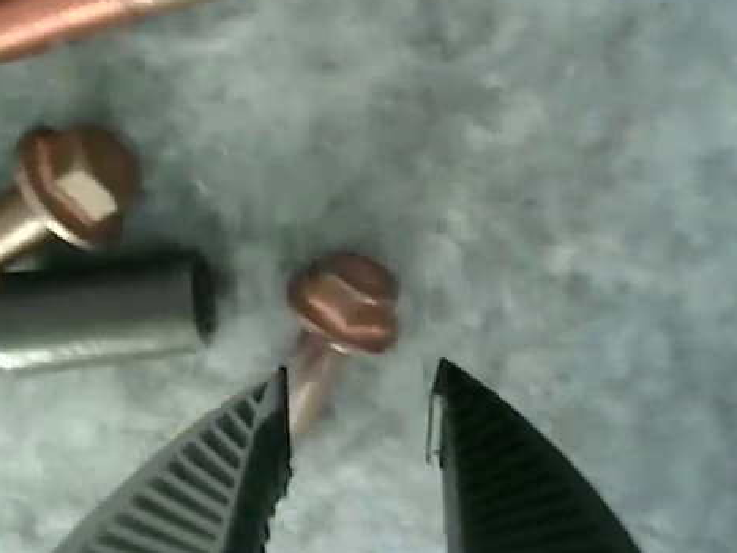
Compared with pixel (174,470), the bolt @ (341,304) is farther from the lens by 3 centimeters.
Pixel (493,187) lies at roughly 13 centimeters from the camera.
Relative to the camera, pixel (406,403) sits at a depth of 14 centimeters.
The camera depth at pixel (130,48) is 12 centimeters.
Looking at pixel (458,477) and pixel (30,218), what sits nearer the lens is pixel (458,477).
Measured from the camera, pixel (295,217) is 13 centimeters away.
